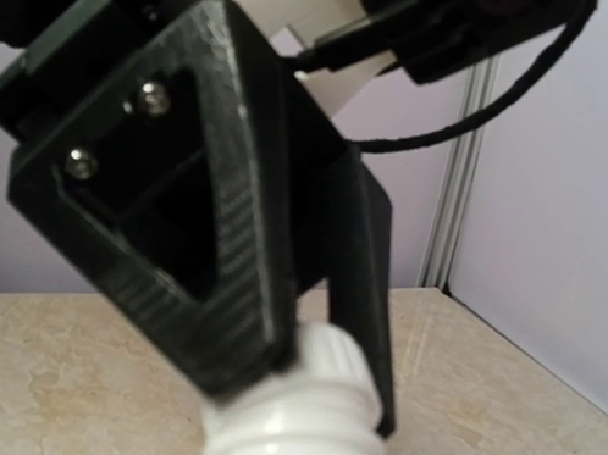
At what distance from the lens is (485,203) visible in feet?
3.011

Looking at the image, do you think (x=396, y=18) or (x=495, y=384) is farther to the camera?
(x=495, y=384)

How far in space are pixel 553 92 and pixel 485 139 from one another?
14.9cm

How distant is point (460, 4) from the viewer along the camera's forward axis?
14.2cm

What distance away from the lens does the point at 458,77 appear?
2.974 feet

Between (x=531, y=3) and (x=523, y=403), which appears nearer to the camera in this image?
(x=531, y=3)

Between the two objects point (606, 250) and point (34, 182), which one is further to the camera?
point (606, 250)

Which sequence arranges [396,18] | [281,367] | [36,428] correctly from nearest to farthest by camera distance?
[281,367], [396,18], [36,428]

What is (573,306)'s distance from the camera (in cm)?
75.7

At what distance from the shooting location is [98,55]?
14.0 centimetres

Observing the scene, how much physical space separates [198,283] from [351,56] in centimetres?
7.1

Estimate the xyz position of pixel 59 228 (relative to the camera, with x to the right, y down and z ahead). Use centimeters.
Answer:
(-5.0, 0.0, 12.1)

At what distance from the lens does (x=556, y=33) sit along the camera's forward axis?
0.788m

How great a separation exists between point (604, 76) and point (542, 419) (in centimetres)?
41.6

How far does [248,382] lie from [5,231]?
715 millimetres

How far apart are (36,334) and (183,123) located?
0.567 m

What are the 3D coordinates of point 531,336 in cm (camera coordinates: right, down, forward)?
(31.1, 14.8, 81.9)

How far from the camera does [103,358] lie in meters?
0.600

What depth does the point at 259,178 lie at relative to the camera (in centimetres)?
10.4

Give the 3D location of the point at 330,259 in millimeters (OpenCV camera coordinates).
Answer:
(6, 7, 145)

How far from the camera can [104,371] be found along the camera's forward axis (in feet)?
1.895

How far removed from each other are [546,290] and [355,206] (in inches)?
28.57

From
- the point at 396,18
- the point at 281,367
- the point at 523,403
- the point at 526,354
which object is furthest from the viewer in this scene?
the point at 526,354
